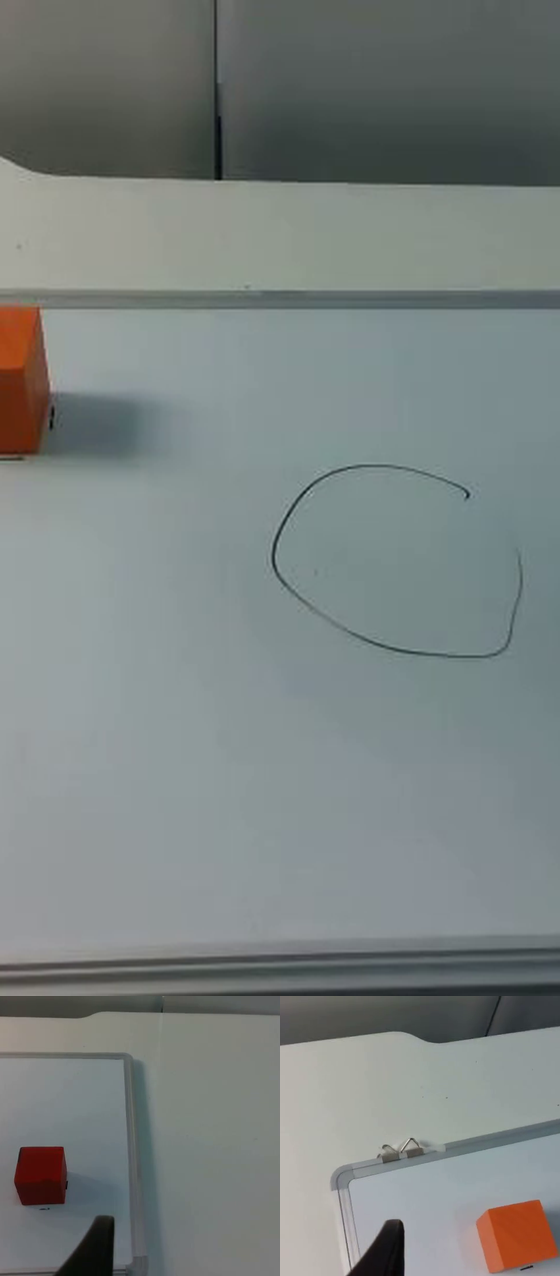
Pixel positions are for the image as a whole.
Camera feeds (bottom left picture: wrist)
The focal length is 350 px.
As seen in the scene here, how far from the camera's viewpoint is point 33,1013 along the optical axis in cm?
77.1

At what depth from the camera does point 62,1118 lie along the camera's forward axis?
0.511 m

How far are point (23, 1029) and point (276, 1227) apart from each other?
554mm

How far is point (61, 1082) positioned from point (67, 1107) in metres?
0.061

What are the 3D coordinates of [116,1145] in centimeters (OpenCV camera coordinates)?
(-3.1, 1.3, 48.3)

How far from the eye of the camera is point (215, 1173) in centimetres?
46.5

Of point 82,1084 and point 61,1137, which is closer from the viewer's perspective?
point 61,1137

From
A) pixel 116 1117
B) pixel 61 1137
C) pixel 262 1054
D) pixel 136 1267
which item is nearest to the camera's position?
pixel 136 1267

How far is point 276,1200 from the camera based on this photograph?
44.3 centimetres

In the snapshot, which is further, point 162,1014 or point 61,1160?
point 162,1014

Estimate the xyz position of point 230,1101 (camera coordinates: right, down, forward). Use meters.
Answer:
(0.141, -0.054, 0.564)

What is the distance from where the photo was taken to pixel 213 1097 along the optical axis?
1.870ft

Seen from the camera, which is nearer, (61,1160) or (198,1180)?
(61,1160)

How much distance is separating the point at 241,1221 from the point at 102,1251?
362mm

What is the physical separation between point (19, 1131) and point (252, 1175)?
0.318 metres

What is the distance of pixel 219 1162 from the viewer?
479mm

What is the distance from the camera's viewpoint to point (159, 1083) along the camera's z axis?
58.6 cm

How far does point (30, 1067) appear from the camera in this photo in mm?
589

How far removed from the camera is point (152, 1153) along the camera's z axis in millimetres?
484

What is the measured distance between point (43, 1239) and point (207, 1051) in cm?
44.2

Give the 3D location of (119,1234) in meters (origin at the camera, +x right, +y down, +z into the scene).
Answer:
(-0.022, 0.111, 0.394)

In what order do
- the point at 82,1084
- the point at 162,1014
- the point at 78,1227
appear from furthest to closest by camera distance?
the point at 162,1014 > the point at 82,1084 > the point at 78,1227

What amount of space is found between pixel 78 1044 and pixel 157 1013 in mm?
193
